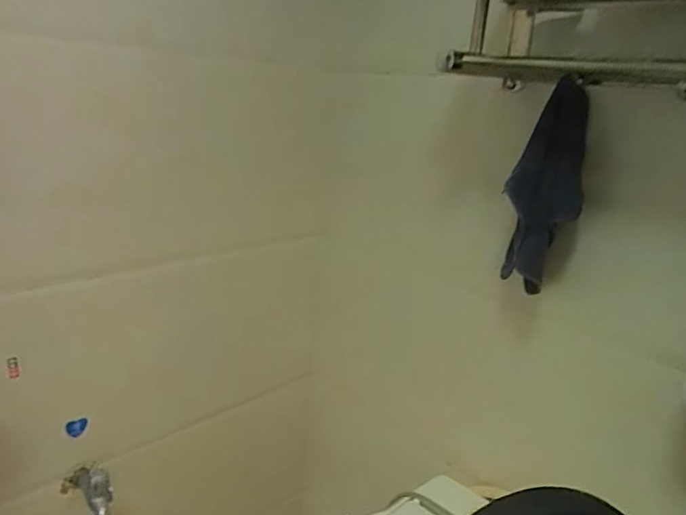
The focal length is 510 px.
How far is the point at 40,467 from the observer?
728mm

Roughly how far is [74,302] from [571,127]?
0.651 metres

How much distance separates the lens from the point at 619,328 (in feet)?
2.075

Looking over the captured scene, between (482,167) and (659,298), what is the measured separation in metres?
0.410

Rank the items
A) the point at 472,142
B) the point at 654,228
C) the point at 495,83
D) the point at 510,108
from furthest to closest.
the point at 472,142 → the point at 510,108 → the point at 495,83 → the point at 654,228

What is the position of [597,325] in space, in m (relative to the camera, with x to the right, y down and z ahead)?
(0.324, 0.087, 0.653)

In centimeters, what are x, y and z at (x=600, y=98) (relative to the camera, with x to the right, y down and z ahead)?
(28.0, -17.2, 55.7)

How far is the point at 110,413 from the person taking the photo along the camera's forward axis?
784 mm

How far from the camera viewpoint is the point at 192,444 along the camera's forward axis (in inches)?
35.04

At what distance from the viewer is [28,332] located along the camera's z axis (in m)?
0.662

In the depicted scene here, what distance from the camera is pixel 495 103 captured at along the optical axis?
28.33 inches

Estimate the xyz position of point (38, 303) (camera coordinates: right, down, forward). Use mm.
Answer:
(-388, 58, 654)

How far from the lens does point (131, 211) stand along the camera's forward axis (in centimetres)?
68.8

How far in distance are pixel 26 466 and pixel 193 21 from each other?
2.071 ft

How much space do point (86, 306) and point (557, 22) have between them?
69.8 centimetres

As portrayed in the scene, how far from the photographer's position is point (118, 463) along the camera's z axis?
815 millimetres

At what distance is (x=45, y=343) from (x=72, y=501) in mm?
278

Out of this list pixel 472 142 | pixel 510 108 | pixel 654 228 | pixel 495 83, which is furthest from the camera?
pixel 472 142

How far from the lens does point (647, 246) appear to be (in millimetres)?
599

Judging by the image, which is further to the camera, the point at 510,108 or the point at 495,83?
the point at 510,108

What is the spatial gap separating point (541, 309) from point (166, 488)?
0.687 metres

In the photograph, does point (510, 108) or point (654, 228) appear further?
point (510, 108)

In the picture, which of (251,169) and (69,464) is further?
(251,169)
